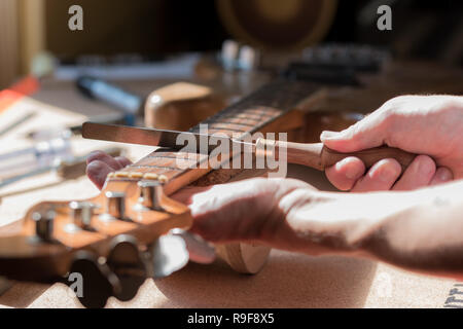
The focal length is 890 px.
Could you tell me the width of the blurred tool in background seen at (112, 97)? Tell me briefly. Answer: I'd say 28 mm.
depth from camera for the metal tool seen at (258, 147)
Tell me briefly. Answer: Estimated at 684 mm.
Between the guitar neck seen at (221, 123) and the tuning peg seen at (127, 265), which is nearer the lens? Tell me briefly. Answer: The nearer one is the tuning peg.
